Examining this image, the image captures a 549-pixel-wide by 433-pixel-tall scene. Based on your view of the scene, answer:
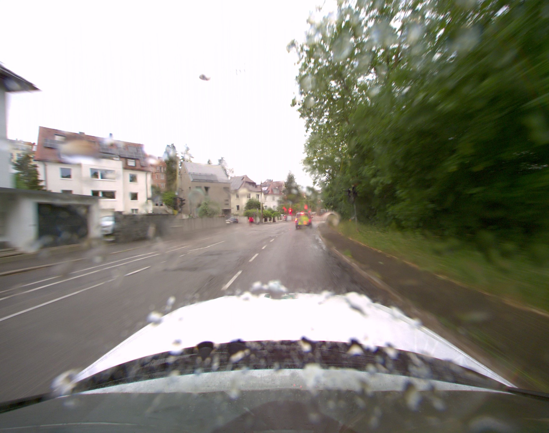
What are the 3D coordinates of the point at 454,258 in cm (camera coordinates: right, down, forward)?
(407, 99, 475)

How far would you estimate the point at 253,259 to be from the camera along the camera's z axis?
7397mm

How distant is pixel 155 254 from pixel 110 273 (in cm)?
311

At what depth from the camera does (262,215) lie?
41441 mm

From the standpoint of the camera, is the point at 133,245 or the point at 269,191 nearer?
the point at 133,245

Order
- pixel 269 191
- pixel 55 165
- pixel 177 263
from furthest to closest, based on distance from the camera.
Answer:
pixel 269 191 > pixel 55 165 > pixel 177 263

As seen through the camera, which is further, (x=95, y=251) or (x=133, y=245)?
(x=133, y=245)

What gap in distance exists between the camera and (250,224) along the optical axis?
35375mm

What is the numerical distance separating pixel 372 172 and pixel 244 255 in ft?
22.5

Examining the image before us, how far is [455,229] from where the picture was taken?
7982 mm

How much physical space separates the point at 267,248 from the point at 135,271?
5.17m

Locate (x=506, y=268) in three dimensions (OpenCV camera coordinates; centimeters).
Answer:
(383, 88, 345)

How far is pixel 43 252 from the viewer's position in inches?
365

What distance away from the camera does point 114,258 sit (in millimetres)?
8434

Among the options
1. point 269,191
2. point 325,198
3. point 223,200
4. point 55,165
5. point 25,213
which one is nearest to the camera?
point 25,213

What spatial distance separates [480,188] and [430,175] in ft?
4.13

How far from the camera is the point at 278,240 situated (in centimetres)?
1271

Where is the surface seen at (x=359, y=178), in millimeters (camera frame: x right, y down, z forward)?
(3989, -1796, 10132)

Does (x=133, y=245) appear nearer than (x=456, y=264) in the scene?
No

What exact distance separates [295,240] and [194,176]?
33.4 metres

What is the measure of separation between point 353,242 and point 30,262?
13075 mm

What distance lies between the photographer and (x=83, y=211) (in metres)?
11.8

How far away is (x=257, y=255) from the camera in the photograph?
8.13 metres
